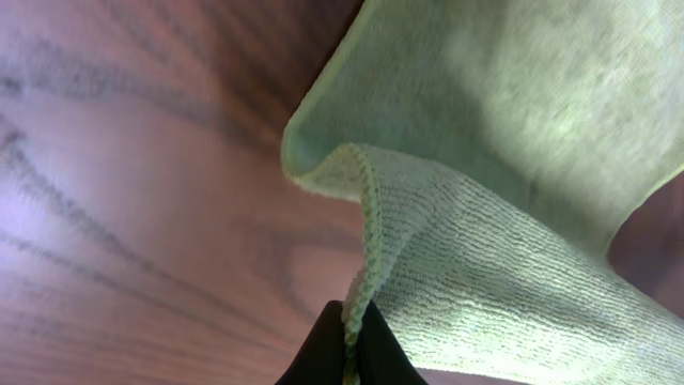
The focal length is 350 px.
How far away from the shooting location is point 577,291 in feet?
0.536

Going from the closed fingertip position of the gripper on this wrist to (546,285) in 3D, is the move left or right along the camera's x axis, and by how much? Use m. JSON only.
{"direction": "right", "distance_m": 0.089}

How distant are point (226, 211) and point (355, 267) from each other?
79 mm

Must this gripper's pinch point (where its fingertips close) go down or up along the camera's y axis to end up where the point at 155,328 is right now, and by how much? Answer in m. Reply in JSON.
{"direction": "down", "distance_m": 0.027}

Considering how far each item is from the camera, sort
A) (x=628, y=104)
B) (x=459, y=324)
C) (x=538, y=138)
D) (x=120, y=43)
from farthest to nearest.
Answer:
(x=628, y=104), (x=538, y=138), (x=459, y=324), (x=120, y=43)

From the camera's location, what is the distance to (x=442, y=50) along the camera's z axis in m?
0.146

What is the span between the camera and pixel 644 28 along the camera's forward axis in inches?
7.46

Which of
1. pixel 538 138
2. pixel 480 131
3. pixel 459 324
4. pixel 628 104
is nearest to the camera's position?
pixel 459 324

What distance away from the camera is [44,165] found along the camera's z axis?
10.9 centimetres

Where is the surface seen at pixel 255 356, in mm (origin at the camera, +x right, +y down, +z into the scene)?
(-49, 90, 191)

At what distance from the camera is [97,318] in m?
0.141

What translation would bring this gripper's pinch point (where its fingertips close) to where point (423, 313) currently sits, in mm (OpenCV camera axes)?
(27, 5, 17)

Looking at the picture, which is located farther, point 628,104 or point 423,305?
point 628,104

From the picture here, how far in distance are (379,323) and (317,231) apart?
9.5 cm

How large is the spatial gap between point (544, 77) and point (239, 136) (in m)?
0.154

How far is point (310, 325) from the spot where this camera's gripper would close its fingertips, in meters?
0.111

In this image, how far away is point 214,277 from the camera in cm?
15.5

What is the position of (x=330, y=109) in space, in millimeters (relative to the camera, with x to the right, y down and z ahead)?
(-5, -33, 137)

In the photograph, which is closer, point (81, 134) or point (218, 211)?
point (81, 134)

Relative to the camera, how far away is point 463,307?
0.122 metres

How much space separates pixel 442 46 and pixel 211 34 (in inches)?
3.60

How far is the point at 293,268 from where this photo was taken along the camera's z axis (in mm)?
172

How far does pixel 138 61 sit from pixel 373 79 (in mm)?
82

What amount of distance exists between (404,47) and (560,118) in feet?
0.379

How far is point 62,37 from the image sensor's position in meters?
0.097

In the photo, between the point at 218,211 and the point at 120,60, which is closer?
the point at 120,60

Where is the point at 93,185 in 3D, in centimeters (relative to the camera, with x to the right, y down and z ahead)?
(-8.6, -0.3, 11.7)
